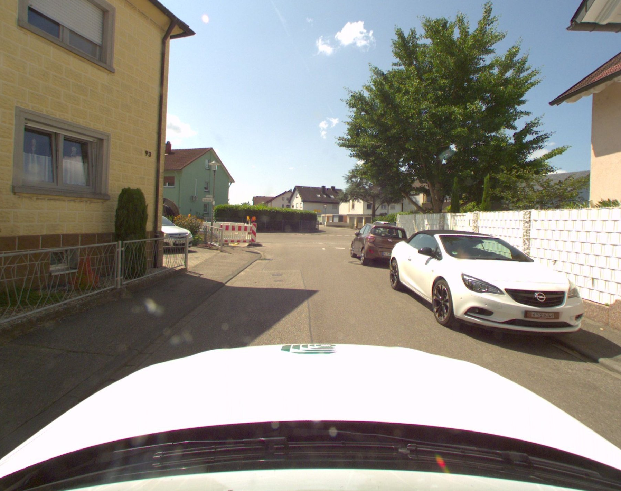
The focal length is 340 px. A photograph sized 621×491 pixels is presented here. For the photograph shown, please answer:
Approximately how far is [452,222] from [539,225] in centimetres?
445

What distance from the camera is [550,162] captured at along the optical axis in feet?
52.9

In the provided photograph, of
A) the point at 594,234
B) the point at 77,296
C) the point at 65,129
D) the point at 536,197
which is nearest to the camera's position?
the point at 77,296

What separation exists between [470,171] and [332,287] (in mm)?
9562

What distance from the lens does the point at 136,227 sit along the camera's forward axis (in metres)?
7.22

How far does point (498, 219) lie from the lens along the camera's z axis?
29.0 ft

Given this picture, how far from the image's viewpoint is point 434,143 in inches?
522

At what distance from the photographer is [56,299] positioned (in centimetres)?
526

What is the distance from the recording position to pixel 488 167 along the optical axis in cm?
1300

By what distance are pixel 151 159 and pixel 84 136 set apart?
1.79 meters

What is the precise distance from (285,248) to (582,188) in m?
12.1

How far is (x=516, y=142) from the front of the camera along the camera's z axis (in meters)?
14.5

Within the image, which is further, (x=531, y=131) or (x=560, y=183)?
(x=531, y=131)

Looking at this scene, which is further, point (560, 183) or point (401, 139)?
point (401, 139)

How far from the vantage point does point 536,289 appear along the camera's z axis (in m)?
4.53

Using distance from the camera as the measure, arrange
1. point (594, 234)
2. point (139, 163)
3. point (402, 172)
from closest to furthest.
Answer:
1. point (594, 234)
2. point (139, 163)
3. point (402, 172)

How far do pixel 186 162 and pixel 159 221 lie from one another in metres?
30.6

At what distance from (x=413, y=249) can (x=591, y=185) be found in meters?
5.93

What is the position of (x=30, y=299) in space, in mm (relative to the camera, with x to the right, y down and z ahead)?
(-4310, 804, 5146)

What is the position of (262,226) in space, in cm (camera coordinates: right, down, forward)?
(-483, -195, 3339)

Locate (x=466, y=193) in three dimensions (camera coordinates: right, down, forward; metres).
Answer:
(7.01, -2.35, 15.10)

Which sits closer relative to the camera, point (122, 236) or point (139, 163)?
point (122, 236)

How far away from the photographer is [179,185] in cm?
3638
